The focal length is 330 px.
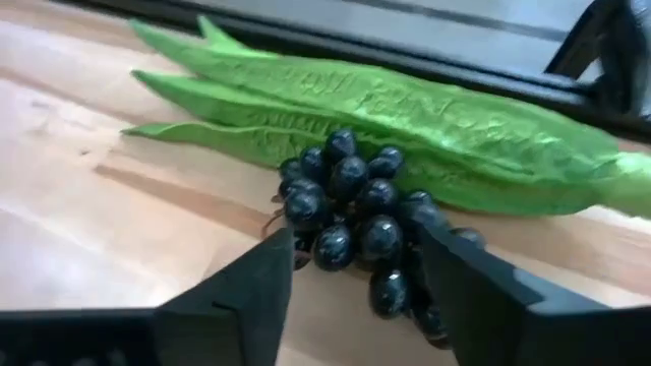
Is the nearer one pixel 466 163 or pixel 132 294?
pixel 466 163

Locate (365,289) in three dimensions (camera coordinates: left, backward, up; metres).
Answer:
(-0.018, -0.179, -0.058)

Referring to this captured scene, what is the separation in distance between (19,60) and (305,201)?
1.025 feet

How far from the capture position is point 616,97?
0.618 feet

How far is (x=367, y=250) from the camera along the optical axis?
0.141m

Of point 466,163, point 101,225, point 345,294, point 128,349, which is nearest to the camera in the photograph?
point 128,349

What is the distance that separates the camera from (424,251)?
0.103 metres

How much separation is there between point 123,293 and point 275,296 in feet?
0.494

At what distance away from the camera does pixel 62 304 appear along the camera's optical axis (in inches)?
7.19

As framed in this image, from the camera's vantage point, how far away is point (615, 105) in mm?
188

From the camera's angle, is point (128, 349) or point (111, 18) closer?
point (128, 349)

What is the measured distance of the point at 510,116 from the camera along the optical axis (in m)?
0.154

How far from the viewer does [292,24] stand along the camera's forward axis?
26.8 centimetres

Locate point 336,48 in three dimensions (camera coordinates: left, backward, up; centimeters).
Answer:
(-0.3, -25.0, 10.2)

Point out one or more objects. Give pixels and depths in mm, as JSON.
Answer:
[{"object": "green beans", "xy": [407, 113], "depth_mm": 165}]

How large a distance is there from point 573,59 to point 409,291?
22.5 centimetres

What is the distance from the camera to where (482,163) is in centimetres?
15.5
